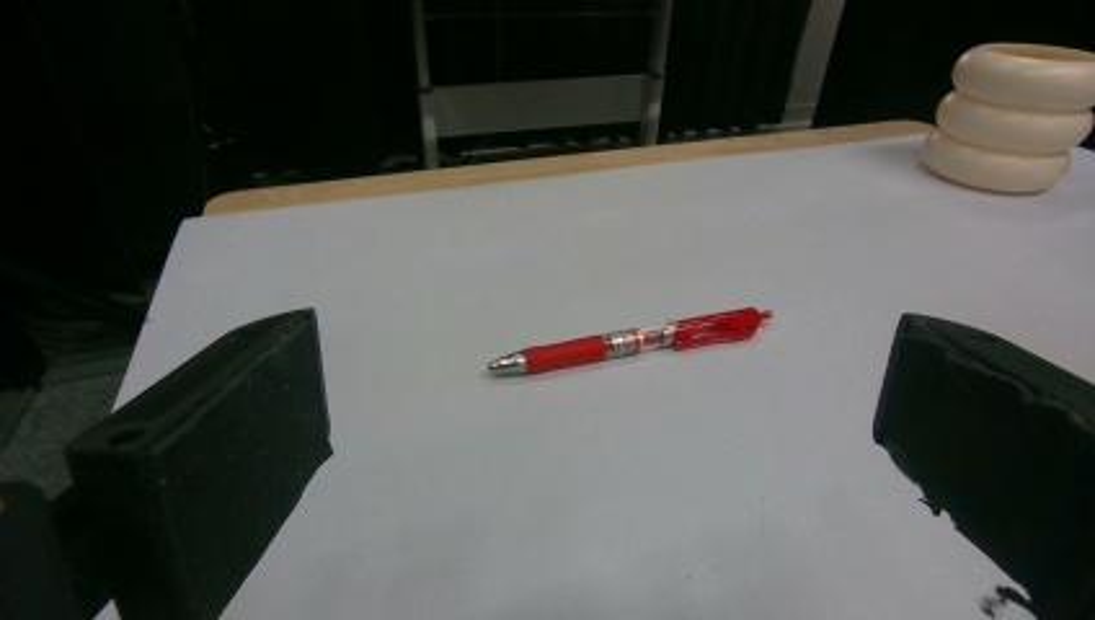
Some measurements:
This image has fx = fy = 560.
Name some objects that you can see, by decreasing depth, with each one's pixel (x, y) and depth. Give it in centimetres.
- gray metal frame: [572, 102], 185.9 cm
- cream stacked ring object: [1013, 117], 42.3 cm
- red pen: [742, 324], 28.2 cm

